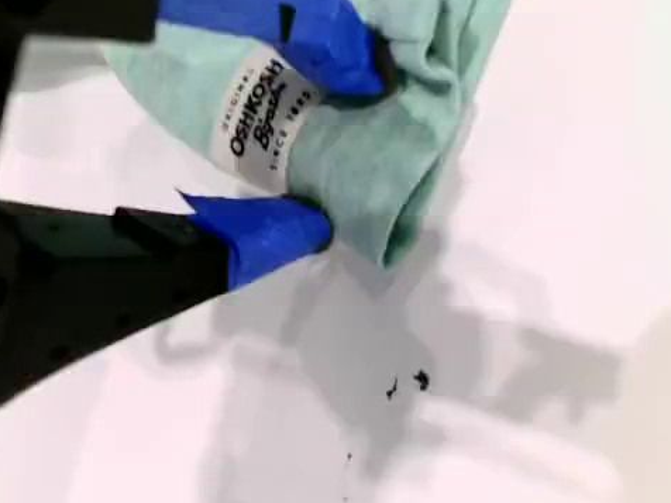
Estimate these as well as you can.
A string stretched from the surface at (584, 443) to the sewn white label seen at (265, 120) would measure 9.8 cm.
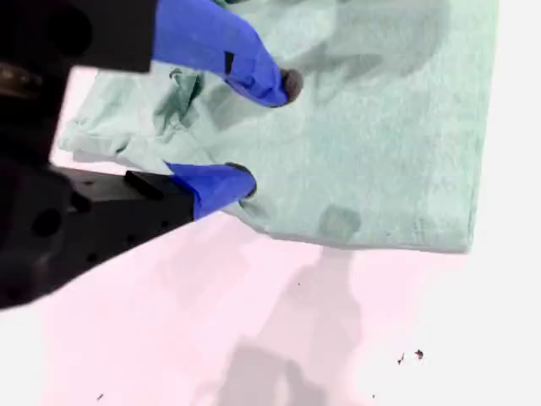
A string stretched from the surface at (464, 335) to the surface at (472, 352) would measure 0.6 cm.
